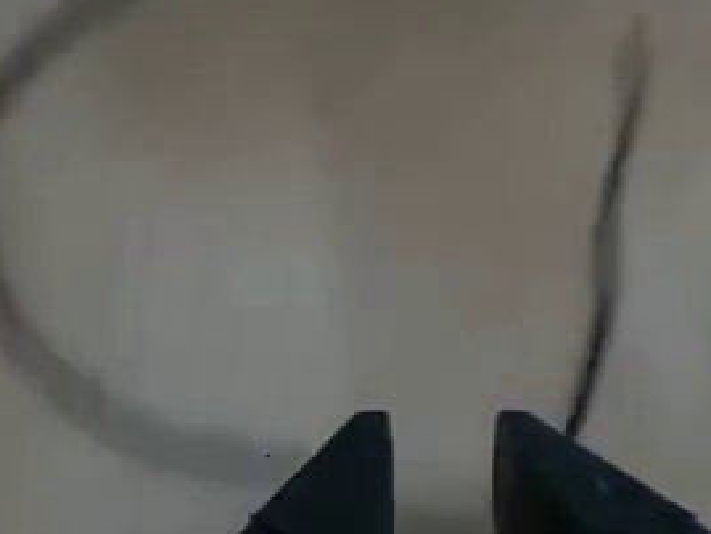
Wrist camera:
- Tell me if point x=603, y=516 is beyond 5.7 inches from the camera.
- No.
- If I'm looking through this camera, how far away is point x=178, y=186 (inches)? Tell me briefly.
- The z-distance from the camera to point x=178, y=186 is 6.3 inches.
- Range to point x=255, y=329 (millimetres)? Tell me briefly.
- The camera is separated from point x=255, y=329 by 150 millimetres.
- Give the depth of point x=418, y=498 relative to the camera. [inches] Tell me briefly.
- The range from the camera to point x=418, y=498 is 5.5 inches.
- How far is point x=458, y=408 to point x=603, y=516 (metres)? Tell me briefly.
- The Euclidean distance from point x=458, y=408 to point x=603, y=516 measures 0.069 metres.
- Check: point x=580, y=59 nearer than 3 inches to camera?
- No.
